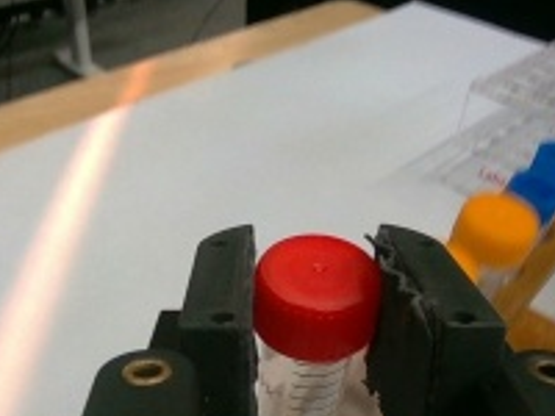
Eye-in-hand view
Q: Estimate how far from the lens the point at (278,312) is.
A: Roughly 9 centimeters.
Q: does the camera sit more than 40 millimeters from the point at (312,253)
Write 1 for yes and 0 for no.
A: 1
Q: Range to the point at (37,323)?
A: 28 centimeters or so.
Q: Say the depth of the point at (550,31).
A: 106 centimeters or so.
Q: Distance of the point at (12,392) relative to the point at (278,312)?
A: ~21 centimeters
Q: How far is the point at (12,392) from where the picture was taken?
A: Its depth is about 25 centimeters.
